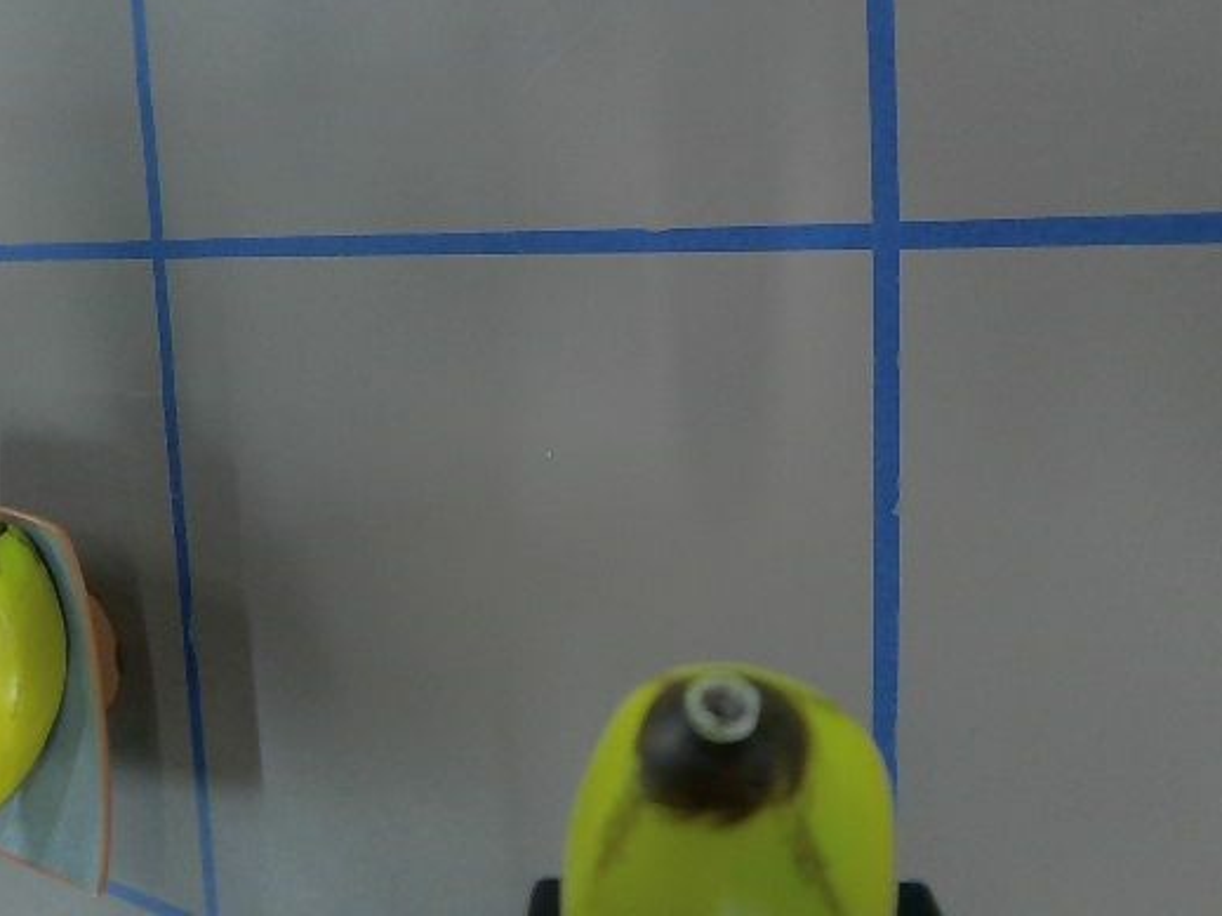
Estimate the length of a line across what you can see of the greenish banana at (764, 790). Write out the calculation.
True size: about 4.0 cm
Endpoints: (580, 790), (888, 790)
Size in the image = 888 - 580 = 308 px
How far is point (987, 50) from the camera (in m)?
0.378
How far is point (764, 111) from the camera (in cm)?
41.9
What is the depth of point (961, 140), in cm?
38.6
